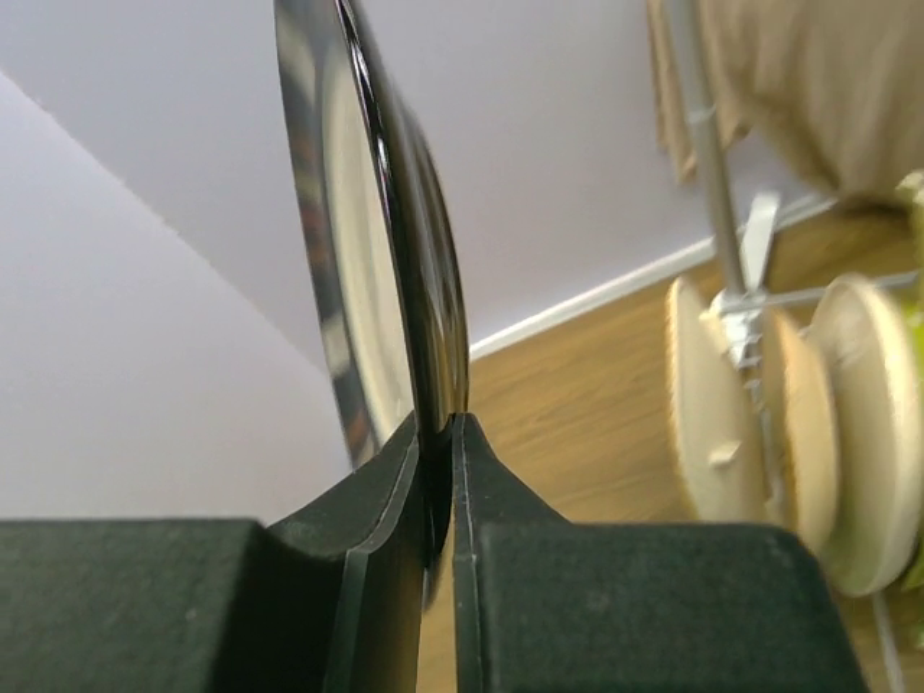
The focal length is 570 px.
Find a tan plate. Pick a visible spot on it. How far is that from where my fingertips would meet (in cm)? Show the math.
Where the fingertips would meet: at (441, 424), depth ≈ 14.9 cm
Tan plate: at (858, 325), depth ≈ 34.8 cm
Ahead = object depth - fingertip depth = 34.8 - 14.9 = 19.9 cm
Right of the fingertips ≈ 25.1 cm
Down from the fingertips ≈ -3.6 cm
Straight-line distance = sqrt(ahead^2 + right^2 + down^2) = sqrt(19.9^2 + 25.1^2 + (-3.6)^2) = 32.2 cm
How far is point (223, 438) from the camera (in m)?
0.595
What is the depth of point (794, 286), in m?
0.621
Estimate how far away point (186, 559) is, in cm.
3.3
